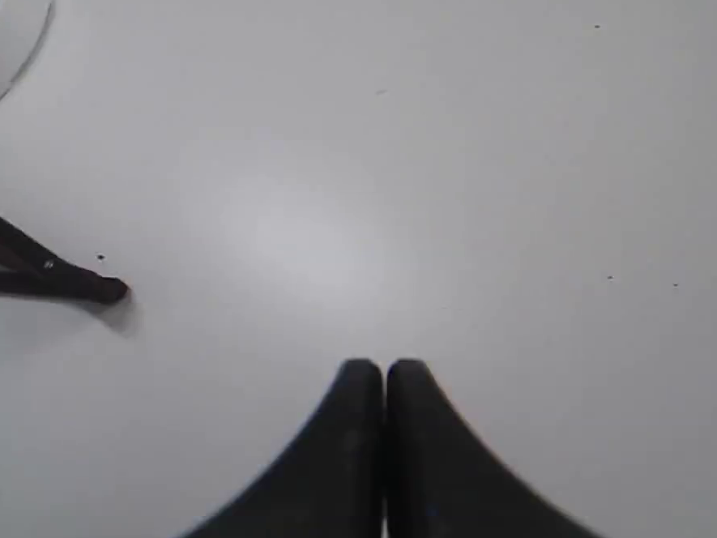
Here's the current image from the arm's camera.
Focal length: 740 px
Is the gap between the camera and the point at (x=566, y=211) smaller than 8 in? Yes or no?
No.
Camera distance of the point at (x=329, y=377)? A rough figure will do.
12 in.
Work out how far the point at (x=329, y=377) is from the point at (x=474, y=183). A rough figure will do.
4 in.
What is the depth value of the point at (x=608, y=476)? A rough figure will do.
10 in.
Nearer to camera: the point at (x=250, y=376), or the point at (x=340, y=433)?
The point at (x=340, y=433).
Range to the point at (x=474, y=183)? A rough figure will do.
12 in.
